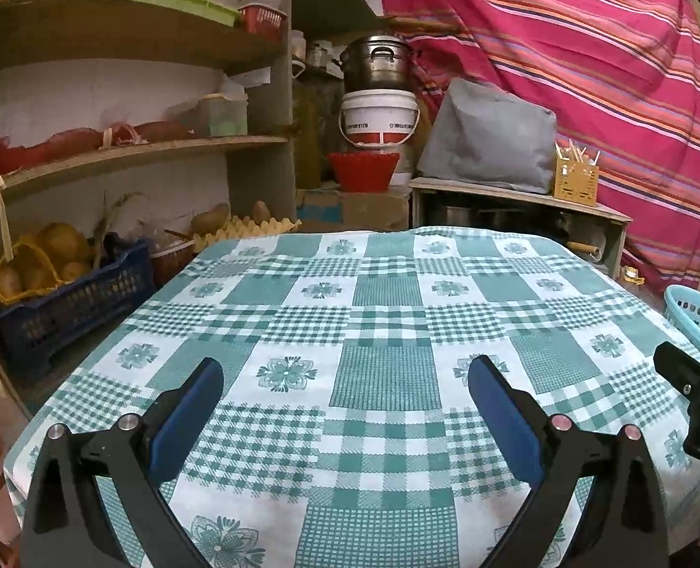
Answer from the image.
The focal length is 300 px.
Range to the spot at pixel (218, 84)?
~748 mm
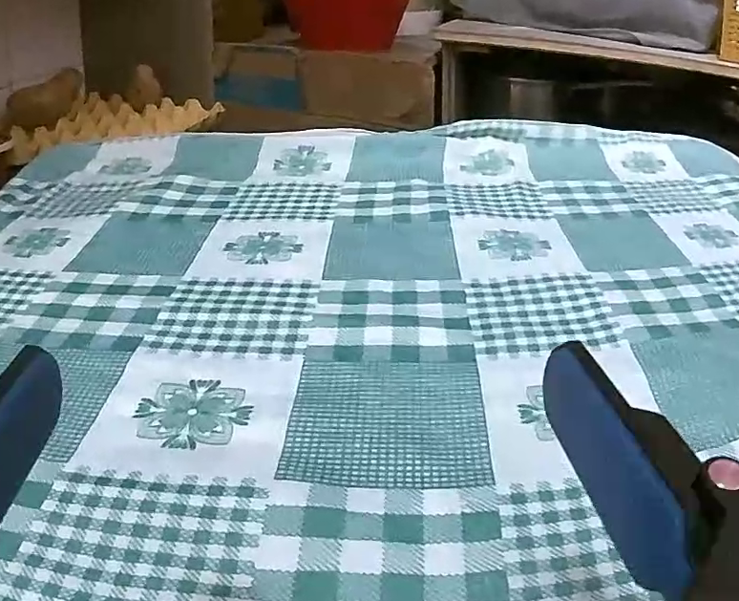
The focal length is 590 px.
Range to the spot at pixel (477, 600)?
~167 mm
